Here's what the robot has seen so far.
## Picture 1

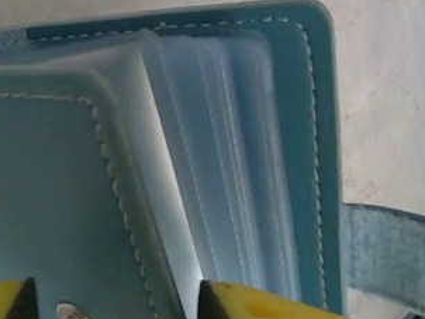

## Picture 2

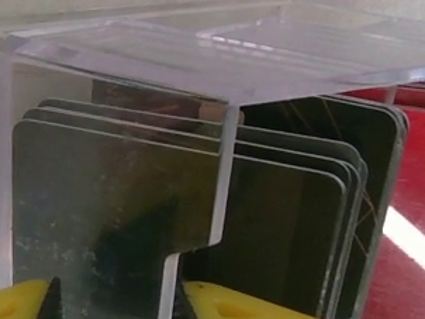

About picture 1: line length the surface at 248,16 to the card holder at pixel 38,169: 4.9 cm.
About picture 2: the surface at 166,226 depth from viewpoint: 9.1 cm.
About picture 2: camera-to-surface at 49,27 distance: 10.0 cm.
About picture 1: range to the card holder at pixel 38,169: 8.4 cm.
